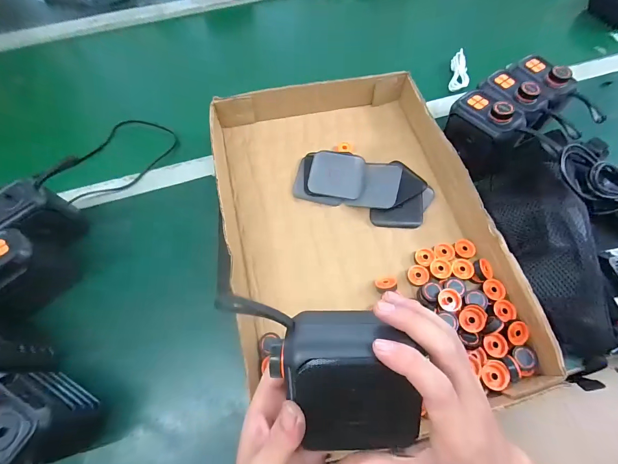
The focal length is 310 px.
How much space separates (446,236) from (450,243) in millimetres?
12

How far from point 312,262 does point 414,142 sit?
256mm

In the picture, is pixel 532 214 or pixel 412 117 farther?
pixel 412 117

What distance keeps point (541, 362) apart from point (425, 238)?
0.591 ft

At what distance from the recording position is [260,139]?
48.9cm

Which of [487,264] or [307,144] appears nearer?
[487,264]

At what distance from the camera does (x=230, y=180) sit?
450 mm

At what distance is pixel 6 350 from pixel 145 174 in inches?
10.79

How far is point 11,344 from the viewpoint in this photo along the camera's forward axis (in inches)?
12.45

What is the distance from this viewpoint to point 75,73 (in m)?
0.84

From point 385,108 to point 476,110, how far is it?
0.16 meters

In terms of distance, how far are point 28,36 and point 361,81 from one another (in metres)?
0.79

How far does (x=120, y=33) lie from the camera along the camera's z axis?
2.654 feet

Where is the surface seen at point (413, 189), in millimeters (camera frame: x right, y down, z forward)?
(148, -60, 428)

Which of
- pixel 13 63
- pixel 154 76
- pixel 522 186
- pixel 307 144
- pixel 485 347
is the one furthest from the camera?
pixel 154 76

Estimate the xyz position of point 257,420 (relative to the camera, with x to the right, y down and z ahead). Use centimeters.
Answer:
(-3.8, 13.8, 22.5)

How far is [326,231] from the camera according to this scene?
1.396ft

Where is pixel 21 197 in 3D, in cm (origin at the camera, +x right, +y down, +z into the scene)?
(-33.8, -4.1, 37.3)

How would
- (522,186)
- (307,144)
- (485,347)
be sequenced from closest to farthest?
1. (485,347)
2. (522,186)
3. (307,144)

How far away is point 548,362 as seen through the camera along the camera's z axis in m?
0.31

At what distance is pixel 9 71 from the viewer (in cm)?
74.9

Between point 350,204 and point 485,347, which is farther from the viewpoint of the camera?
point 350,204

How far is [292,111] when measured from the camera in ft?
1.66
